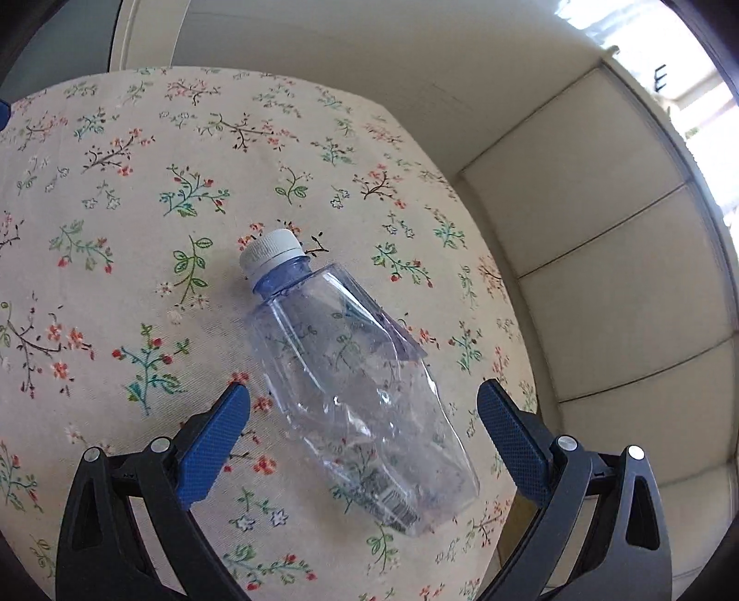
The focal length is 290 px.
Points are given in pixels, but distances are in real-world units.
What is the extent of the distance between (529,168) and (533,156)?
0.131 feet

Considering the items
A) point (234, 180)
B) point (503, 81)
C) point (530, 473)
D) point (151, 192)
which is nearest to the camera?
point (530, 473)

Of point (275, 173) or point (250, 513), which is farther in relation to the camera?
point (275, 173)

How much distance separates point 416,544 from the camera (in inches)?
5.50

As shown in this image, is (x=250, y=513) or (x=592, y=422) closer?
(x=250, y=513)

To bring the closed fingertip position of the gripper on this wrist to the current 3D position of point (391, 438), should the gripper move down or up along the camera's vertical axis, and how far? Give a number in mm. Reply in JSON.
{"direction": "down", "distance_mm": 30}

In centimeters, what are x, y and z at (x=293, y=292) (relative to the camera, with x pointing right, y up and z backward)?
(-3.0, 0.6, -12.1)

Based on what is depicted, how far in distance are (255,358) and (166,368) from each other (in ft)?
0.157

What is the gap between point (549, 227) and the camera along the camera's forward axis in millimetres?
634

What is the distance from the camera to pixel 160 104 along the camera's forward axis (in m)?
0.147

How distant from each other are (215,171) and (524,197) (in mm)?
788

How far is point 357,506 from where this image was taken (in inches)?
5.26

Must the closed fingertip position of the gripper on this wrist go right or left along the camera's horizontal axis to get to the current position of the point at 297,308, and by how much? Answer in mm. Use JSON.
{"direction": "left", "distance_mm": 30}

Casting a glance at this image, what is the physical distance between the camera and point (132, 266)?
0.114 meters

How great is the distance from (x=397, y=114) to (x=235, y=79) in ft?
1.416

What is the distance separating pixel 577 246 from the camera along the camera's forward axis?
0.579m

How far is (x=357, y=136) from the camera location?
0.250 m

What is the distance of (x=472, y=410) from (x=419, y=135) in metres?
0.660

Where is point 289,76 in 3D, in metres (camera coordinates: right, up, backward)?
(-0.125, 0.390, -0.354)

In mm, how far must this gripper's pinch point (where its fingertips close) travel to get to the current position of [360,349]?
17

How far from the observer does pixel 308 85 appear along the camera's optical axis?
25.7 centimetres

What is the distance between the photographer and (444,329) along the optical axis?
0.210 m

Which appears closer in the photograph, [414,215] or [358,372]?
[358,372]

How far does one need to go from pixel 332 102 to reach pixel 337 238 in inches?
8.05

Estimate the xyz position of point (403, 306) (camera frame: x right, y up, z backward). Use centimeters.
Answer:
(2.8, 0.0, -19.5)

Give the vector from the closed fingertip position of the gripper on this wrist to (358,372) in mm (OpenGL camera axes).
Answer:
(-4, 5, -3)

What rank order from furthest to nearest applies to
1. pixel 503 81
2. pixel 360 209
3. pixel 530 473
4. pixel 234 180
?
pixel 503 81
pixel 360 209
pixel 234 180
pixel 530 473
